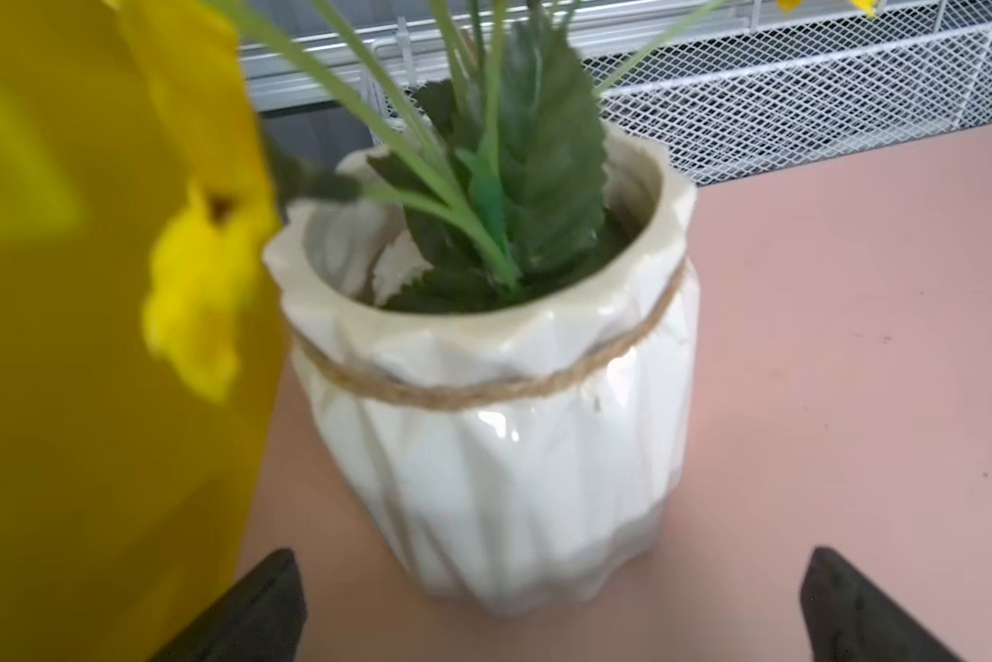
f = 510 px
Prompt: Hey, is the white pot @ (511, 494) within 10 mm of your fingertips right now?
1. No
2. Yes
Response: 1.

